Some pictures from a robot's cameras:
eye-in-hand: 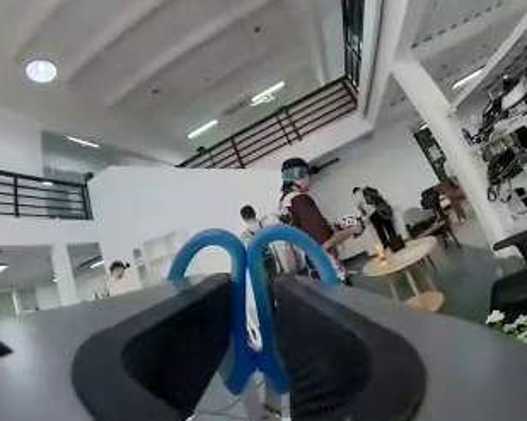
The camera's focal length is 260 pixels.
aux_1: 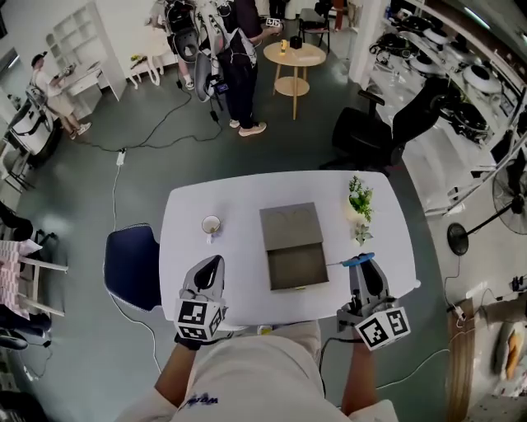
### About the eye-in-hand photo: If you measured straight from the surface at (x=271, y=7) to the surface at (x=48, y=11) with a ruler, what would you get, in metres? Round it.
around 4.9 m

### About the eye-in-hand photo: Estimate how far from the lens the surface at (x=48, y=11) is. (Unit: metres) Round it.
around 2.9 m

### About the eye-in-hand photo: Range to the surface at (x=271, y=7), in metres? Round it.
around 4.9 m

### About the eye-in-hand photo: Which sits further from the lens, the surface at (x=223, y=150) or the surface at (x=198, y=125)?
the surface at (x=198, y=125)

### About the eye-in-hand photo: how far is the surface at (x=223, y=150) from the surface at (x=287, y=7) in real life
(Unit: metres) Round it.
around 3.9 m

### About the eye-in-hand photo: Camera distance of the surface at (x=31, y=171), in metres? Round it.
around 3.9 m

